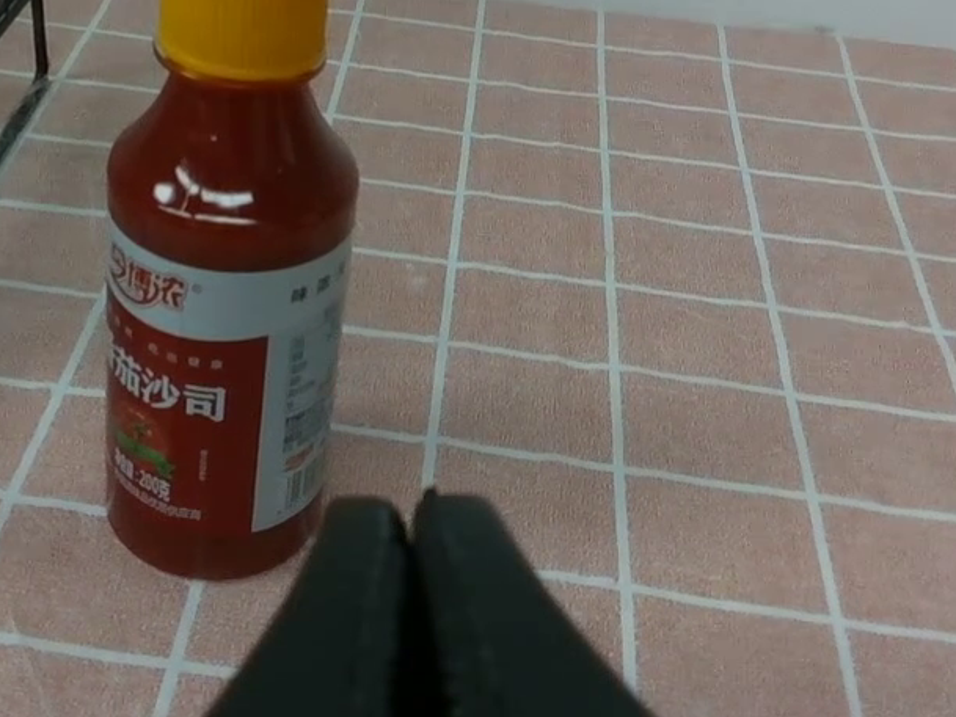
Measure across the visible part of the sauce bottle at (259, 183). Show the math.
Physical size ≈ 5.0 cm
Endpoints: (107, 181), (358, 185)
Size in the image = √((358 − 107)² + (185 − 181)²) = 251 px
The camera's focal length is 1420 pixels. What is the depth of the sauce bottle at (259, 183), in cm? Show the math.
Depth = focal length × physical size ÷ size in the image = 1420 × 5.0 ÷ 251 = 28.3 cm
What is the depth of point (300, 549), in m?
0.334
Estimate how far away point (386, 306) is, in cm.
42.1
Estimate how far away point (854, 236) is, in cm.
47.5
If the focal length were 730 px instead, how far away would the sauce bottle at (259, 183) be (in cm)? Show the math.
Depth = focal length × physical size ÷ size in the image = 730 × 5.0 ÷ 251 = 14.5 cm
